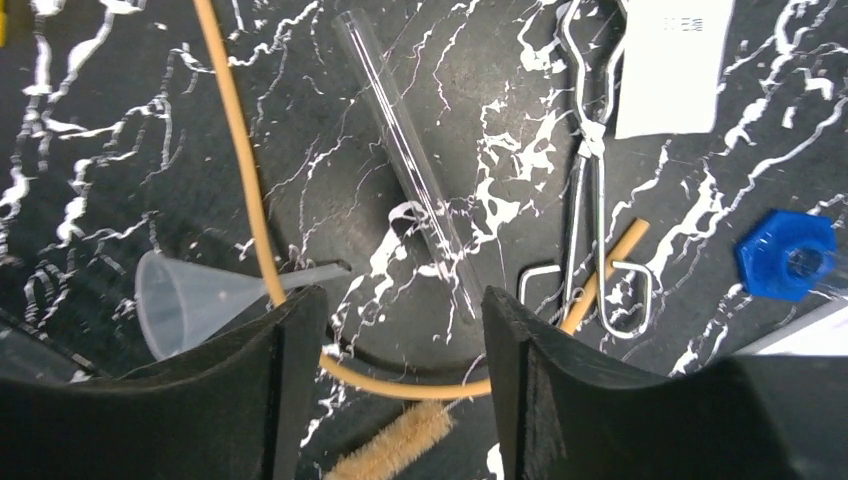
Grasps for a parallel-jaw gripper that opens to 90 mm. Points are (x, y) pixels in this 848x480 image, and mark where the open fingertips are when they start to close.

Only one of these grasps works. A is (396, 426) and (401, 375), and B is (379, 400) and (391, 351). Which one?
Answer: B

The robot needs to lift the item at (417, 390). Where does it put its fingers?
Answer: [[401, 399], [409, 359]]

